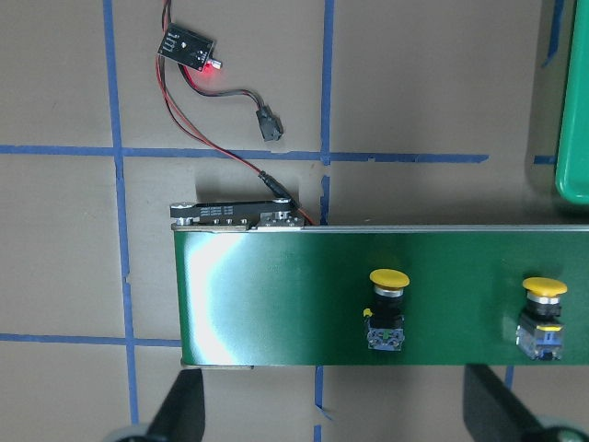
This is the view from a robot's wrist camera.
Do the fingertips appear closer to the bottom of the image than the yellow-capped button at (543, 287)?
Yes.
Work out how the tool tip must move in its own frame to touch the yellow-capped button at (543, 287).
Right: 9.0 in; down: 1.4 in; forward: 10.3 in.
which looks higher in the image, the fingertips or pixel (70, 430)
The fingertips.
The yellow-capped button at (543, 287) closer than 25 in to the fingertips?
Yes.
